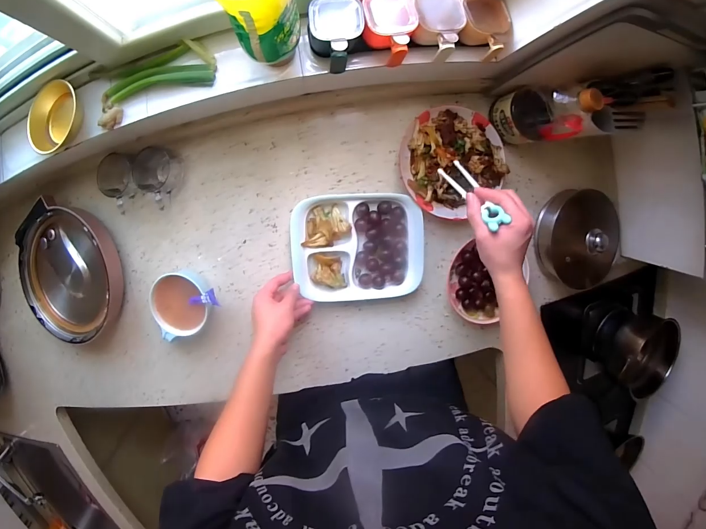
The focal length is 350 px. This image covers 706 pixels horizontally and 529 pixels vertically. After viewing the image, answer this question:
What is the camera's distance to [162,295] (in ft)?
1.862

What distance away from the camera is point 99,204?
572 mm

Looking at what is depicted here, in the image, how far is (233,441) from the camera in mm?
403

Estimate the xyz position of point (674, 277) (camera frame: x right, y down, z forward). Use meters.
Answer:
(0.885, 0.053, 0.667)

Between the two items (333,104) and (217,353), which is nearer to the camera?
(333,104)

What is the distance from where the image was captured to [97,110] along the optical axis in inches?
15.75

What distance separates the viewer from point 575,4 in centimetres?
25.0

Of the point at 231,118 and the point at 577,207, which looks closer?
the point at 231,118

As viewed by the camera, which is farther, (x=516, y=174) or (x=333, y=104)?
(x=516, y=174)

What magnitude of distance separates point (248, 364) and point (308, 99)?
42.8 cm

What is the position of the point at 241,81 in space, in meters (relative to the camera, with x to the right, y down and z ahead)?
(-0.157, -0.252, 0.424)

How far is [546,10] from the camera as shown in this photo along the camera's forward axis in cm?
29.6

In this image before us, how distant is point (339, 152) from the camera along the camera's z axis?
1.981 feet

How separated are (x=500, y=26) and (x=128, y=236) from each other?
2.454ft

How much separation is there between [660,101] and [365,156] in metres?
0.546

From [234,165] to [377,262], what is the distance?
31.0 centimetres

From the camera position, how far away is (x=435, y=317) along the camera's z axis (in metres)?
0.682

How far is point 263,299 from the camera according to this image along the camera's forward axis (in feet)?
1.846

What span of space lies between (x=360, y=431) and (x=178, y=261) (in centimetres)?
45.0

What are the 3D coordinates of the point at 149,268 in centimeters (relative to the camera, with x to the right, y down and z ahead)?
(-39.7, 1.2, 60.5)

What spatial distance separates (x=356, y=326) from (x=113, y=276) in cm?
49.0
